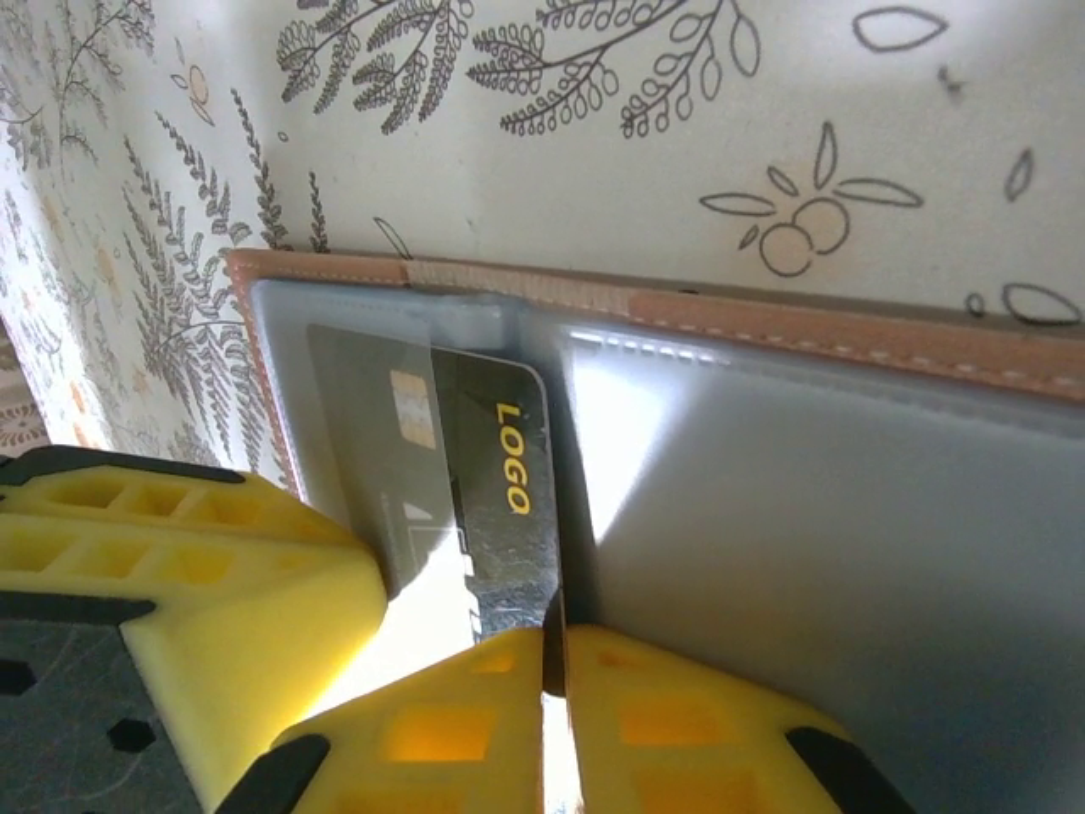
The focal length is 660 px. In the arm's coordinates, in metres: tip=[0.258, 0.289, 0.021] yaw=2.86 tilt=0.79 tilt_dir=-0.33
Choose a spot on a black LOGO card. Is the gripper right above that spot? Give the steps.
Black LOGO card: at (500, 492)
Where the gripper would land: (599, 624)
Error right in the picture ≈ -0.012 m
Error up in the picture ≈ 0.020 m
Picture right, in the arm's axes = (cos(yaw), sin(yaw)) = (cos(2.86), sin(2.86)) = (-0.961, 0.278)
Picture up, in the arm's axes = (-sin(yaw), cos(yaw)) = (-0.278, -0.961)
Move = error right * picture right + error up * picture up = -0.012 * (-0.961, 0.278) + 0.020 * (-0.278, -0.961) = (0.006, -0.023) m
New position = tip + move = (0.258, 0.289) + (0.006, -0.023) = (0.264, 0.266) m
Distance to move = sqrt(0.006^2 + (-0.023)^2) = 0.024 m
Lined up (within 0.02 m)? 0.024 >= 0.02, so no
